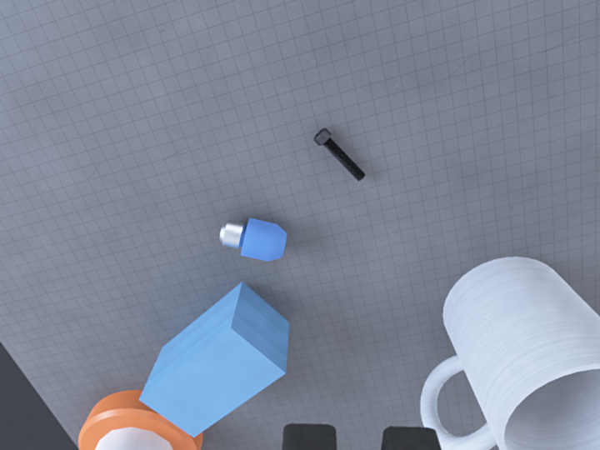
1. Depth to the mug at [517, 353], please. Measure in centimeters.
roughly 21 centimeters
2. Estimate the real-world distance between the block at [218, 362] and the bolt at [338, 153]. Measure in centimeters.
roughly 14 centimeters
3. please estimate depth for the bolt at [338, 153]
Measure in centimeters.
roughly 24 centimeters
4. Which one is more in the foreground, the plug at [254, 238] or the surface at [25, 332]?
the plug at [254, 238]
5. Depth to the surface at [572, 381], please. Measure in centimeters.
roughly 26 centimeters
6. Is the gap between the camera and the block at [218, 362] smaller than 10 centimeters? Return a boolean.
false
